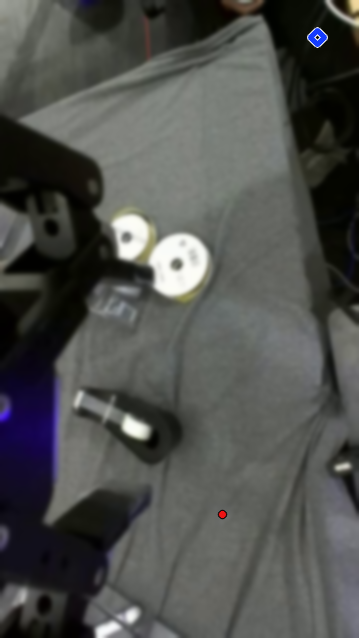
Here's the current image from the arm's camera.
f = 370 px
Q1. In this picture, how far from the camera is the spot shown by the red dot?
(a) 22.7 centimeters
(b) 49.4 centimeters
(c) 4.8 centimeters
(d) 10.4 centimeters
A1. b

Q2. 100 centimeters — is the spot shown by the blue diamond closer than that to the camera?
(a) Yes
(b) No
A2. a

